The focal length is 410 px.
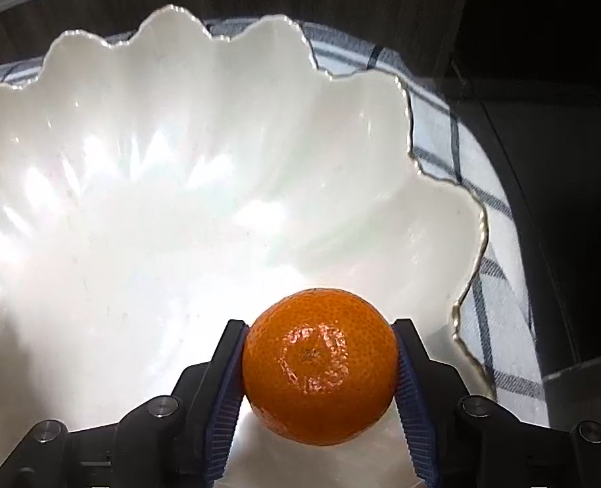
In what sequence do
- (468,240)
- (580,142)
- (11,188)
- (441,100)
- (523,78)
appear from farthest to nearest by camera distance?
(523,78)
(580,142)
(441,100)
(11,188)
(468,240)

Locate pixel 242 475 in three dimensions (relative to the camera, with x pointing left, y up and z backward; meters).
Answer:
(0.023, -0.090, -0.138)

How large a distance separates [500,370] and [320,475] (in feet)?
0.295

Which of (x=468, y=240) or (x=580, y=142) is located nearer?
(x=468, y=240)

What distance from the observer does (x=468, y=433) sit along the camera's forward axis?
0.223ft

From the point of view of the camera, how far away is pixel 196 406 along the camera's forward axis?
7.8 cm

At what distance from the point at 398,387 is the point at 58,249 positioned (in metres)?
0.183

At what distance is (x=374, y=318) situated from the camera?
104 mm

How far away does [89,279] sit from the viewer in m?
0.182

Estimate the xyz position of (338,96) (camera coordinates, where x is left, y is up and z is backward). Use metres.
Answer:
(-0.016, 0.061, -0.158)

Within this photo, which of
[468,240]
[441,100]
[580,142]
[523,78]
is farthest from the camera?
[523,78]

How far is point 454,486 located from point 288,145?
5.91 inches

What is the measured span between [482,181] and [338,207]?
0.333ft

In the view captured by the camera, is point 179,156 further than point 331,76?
Yes

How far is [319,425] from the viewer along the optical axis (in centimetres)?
9.2

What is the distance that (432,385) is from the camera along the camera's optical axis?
8.3cm

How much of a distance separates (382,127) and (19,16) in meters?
0.751

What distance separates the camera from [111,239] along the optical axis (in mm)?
192

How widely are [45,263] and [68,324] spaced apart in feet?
0.132

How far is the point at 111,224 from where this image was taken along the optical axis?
0.195 metres

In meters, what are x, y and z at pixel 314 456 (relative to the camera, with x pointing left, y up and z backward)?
(-0.004, -0.077, -0.132)

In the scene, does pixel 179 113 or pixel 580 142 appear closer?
pixel 179 113

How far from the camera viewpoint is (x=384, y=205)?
5.71 inches
